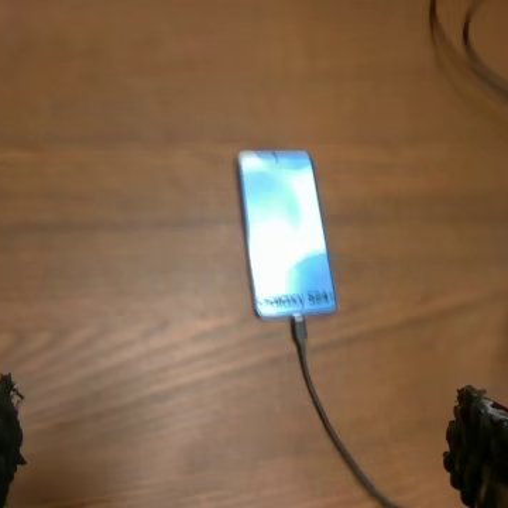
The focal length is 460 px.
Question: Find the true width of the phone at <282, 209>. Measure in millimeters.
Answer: around 75 mm

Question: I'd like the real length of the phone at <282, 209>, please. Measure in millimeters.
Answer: around 160 mm

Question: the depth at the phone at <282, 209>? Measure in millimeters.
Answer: around 432 mm

